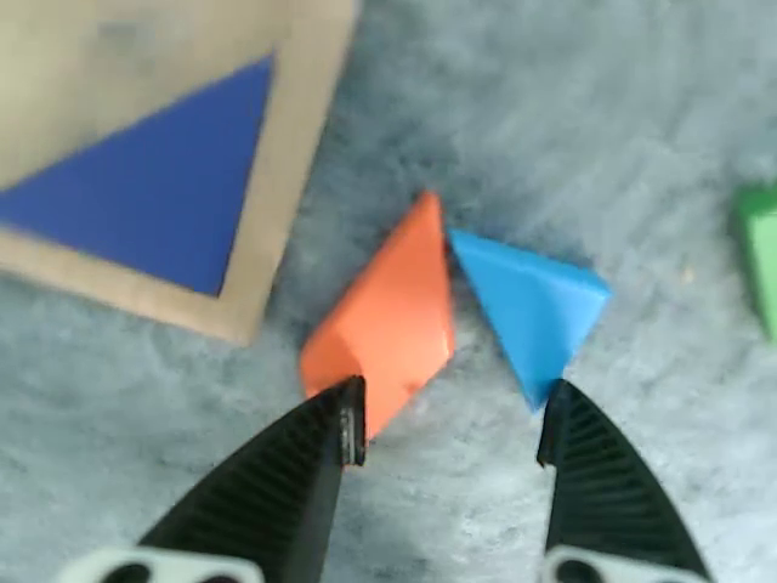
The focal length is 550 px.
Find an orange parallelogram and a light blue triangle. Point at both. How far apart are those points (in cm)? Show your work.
Orange parallelogram: at (386, 323), depth ≈ 11.3 cm
Light blue triangle: at (533, 303), depth ≈ 10.9 cm
Gap across the image ≈ 3.0 cm
Depth gap = 11.3 − 10.9 = 0.4 cm
Straight-line distance = √(gap across the image² + depth gap²) = √(3.0² + 0.4²) = 3.0 cm
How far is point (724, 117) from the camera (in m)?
0.100
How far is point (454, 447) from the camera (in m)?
0.141
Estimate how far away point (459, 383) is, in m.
0.131
